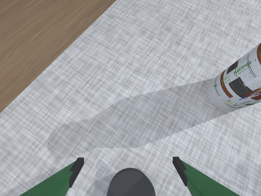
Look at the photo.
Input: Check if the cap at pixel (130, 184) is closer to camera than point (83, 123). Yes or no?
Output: Yes.
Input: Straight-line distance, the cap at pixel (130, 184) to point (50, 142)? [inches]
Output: Roughly 4.2 inches.
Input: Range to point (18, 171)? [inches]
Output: Roughly 5.9 inches.
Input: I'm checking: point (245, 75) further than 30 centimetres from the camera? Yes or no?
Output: No.
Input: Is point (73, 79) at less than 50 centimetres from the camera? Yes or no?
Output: Yes.
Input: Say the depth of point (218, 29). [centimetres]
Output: Roughly 24.4 centimetres.
